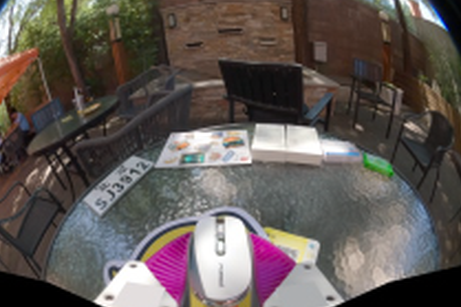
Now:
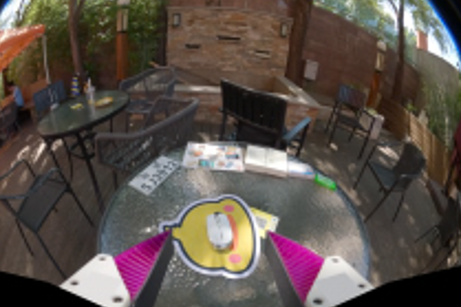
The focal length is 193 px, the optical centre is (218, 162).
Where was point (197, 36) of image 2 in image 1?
[196, 33]
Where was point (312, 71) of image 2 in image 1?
[322, 53]
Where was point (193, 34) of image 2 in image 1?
[191, 32]
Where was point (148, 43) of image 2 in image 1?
[147, 48]
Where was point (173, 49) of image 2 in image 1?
[174, 51]
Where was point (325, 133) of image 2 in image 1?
[347, 115]
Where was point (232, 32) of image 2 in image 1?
[232, 23]
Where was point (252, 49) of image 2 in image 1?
[256, 38]
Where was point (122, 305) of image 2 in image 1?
on the gripper
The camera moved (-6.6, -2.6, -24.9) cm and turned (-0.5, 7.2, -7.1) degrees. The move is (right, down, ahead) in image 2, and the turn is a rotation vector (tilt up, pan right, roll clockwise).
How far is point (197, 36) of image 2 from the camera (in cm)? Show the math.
Same point in image 1: (196, 33)
Lens distortion: too large to triangulate
Depth ≈ 335.9 cm
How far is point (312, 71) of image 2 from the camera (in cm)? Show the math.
Same point in image 1: (322, 53)
Lens distortion: too large to triangulate
Depth ≈ 375.4 cm
